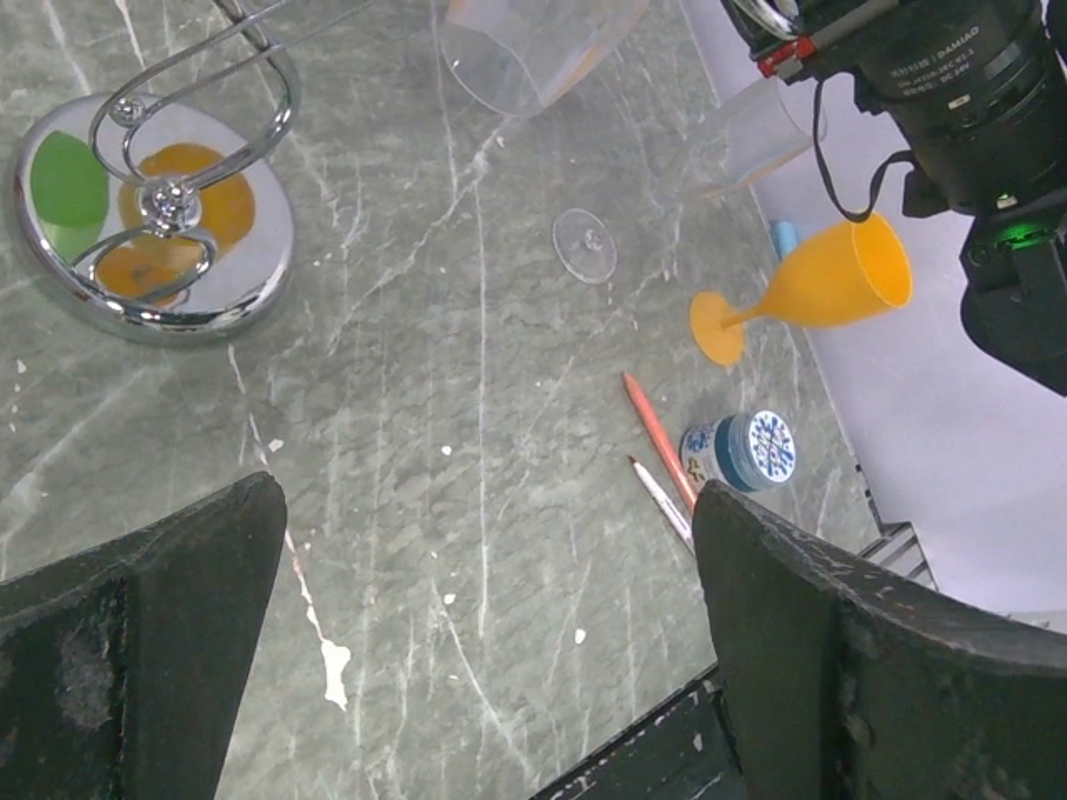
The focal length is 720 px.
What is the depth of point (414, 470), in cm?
45.7
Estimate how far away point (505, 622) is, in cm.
46.5
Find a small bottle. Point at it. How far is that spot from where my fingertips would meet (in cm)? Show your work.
Where the fingertips would meet: pixel (487, 489), depth ≈ 14.9 cm
Small bottle: pixel (737, 450), depth ≈ 55.7 cm
Forward = object depth - fingertip depth = 55.7 - 14.9 = 40.8 cm
Right of the fingertips ≈ 17.7 cm
Down from the fingertips ≈ 1.8 cm
Distance = √(forward² + right² + down²) = √(40.8² + 17.7² + 1.8²) = 44.5 cm
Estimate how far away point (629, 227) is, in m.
0.646
